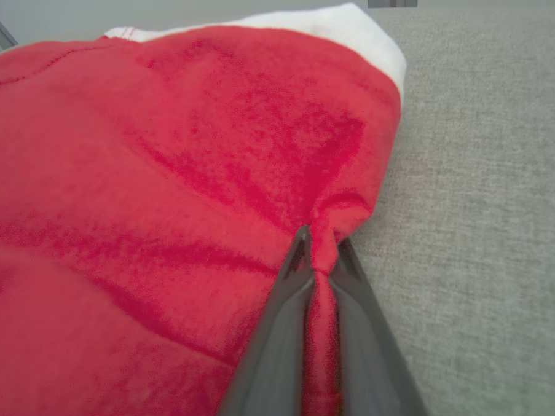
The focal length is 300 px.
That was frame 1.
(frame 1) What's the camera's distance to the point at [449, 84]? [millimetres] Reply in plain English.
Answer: The camera is separated from the point at [449, 84] by 125 millimeters.
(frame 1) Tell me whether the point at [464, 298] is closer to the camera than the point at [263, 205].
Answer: Yep
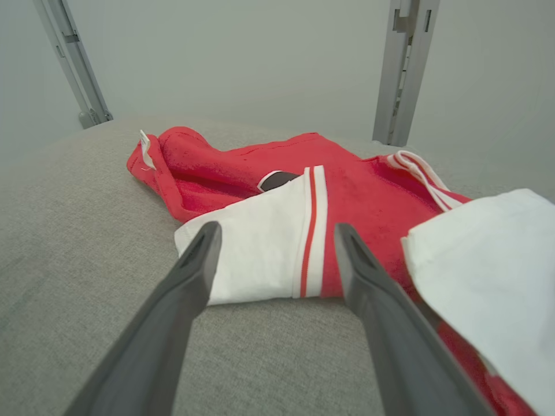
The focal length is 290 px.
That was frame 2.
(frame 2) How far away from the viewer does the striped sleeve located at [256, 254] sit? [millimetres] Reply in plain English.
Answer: From where the picture was taken, the striped sleeve located at [256, 254] is about 195 millimeters away.
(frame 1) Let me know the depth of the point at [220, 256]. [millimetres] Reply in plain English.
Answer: Relative to the camera, the point at [220, 256] sits at a depth of 96 millimeters.
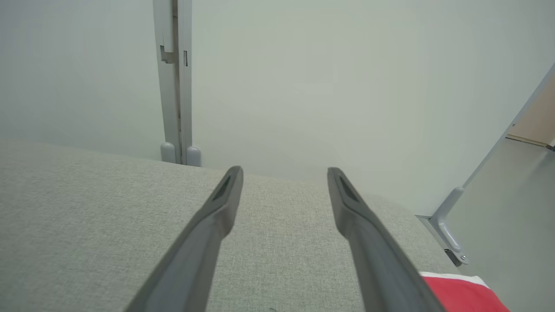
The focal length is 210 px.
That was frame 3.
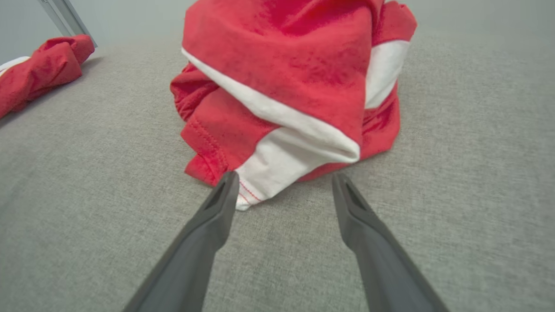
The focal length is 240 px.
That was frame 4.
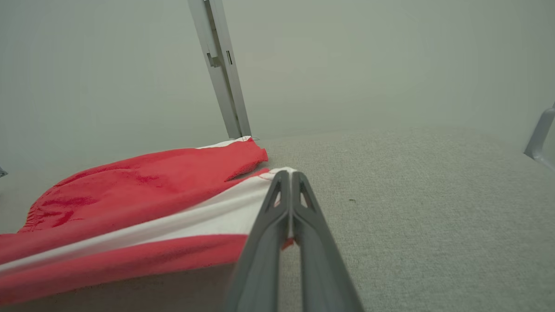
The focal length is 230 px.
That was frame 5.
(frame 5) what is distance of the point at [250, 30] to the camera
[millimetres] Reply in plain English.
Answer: The range from the camera to the point at [250, 30] is 597 millimeters.
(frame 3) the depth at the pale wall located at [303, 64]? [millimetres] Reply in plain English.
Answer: From the lens, the pale wall located at [303, 64] is about 537 millimeters away.
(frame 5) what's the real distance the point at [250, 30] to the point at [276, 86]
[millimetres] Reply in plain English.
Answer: A straight line from the point at [250, 30] to the point at [276, 86] would be 160 millimeters long.
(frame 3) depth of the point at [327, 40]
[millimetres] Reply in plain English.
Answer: Relative to the camera, the point at [327, 40] sits at a depth of 511 millimeters.
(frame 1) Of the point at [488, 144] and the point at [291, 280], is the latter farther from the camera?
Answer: Nope
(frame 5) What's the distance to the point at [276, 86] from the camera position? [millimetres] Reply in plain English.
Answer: From where the picture was taken, the point at [276, 86] is about 668 millimeters away.
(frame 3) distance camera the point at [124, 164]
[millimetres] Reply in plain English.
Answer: In camera coordinates, the point at [124, 164] has a depth of 340 millimeters.
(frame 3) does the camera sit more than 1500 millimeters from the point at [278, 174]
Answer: Nope
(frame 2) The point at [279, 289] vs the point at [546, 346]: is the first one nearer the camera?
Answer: Nope
